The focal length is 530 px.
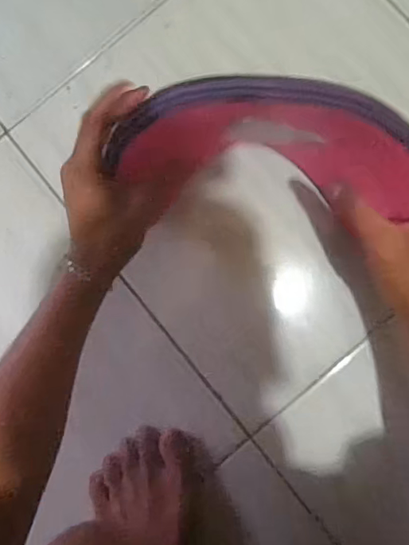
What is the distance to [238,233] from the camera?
1.837 feet

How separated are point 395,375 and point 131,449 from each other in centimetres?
26.3

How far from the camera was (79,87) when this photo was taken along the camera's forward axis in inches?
21.34

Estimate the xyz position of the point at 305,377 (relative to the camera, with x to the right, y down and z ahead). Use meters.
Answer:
(0.100, 0.100, 0.557)

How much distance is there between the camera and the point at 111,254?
1.339 feet

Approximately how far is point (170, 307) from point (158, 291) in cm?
2.0

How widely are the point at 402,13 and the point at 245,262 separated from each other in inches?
12.22

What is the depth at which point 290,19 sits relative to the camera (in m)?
0.527

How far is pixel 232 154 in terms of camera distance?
54.2 centimetres

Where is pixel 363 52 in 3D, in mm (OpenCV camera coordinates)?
(168, -232, 537)

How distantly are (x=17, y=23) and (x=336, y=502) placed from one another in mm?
583

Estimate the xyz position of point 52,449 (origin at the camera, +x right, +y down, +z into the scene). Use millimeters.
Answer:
(-107, 120, 396)

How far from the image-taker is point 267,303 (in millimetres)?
564

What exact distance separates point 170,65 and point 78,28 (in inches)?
4.47

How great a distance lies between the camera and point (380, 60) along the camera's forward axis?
1.759 ft

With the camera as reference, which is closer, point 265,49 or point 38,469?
point 38,469

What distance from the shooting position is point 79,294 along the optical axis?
398 mm

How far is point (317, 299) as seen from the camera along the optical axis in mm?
554

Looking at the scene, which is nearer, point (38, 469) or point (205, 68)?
point (38, 469)

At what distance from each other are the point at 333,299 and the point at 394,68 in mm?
249
